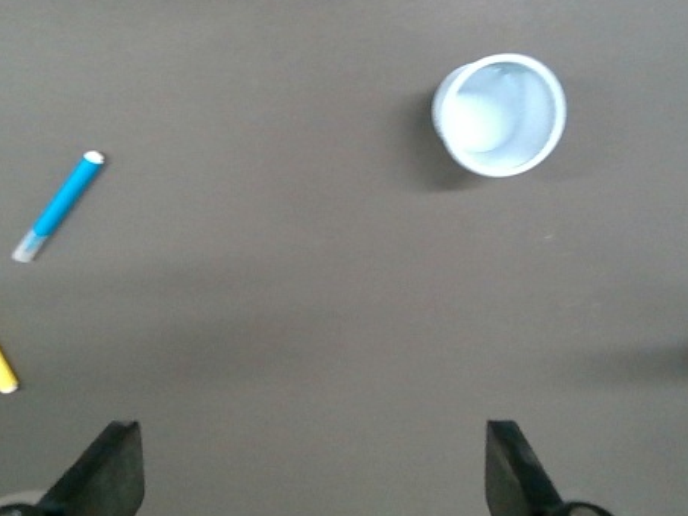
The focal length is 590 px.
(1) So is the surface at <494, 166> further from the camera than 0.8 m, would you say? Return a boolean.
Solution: false
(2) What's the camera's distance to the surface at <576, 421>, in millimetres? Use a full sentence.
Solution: The range from the camera to the surface at <576, 421> is 620 mm.
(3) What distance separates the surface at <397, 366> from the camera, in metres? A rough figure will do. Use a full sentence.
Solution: The distance from the camera to the surface at <397, 366> is 0.60 m.
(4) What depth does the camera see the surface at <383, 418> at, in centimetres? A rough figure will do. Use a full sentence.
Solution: In this image, the depth of the surface at <383, 418> is roughly 62 cm.
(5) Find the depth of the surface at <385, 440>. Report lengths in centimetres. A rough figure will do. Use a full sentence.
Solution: The estimated depth of the surface at <385, 440> from the camera is 63 cm.
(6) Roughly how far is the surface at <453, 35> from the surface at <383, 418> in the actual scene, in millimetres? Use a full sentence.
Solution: The surface at <383, 418> lies at a distance from the surface at <453, 35> of about 384 mm.
